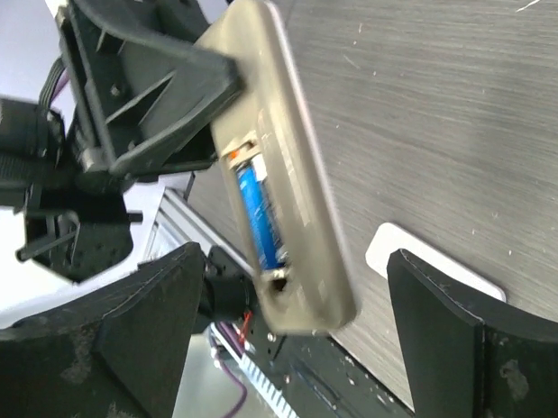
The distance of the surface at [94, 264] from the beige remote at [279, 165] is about 23 centimetres.
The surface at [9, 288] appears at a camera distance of 33 centimetres.
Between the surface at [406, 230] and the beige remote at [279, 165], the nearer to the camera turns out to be the beige remote at [279, 165].
